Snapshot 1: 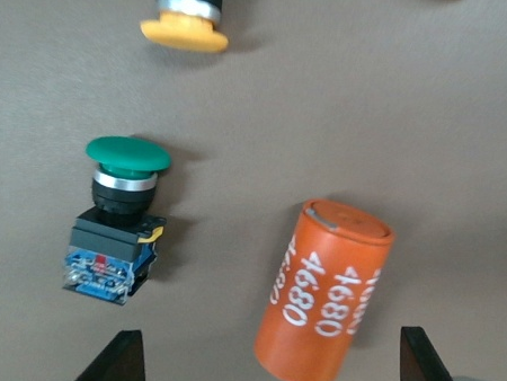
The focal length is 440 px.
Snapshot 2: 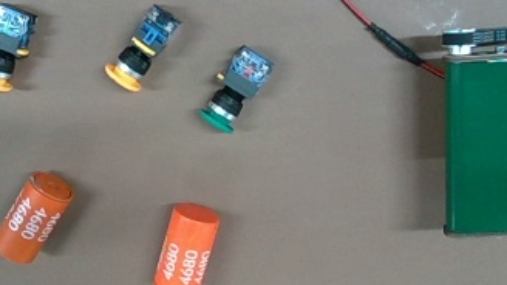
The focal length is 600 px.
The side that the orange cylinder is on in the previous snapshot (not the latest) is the right.
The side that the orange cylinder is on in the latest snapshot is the left.
